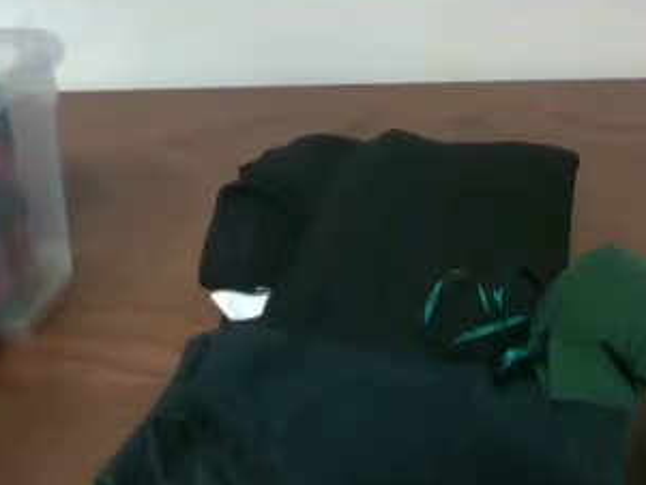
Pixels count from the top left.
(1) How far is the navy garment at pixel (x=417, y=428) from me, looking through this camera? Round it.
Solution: 26 centimeters
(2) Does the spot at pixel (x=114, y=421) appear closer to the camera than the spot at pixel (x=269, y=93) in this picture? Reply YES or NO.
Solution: YES
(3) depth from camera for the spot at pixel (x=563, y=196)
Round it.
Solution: 37 centimeters
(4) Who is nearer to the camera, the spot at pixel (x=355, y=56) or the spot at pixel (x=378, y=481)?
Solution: the spot at pixel (x=378, y=481)
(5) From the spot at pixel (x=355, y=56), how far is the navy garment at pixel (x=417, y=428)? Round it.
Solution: 41 centimeters
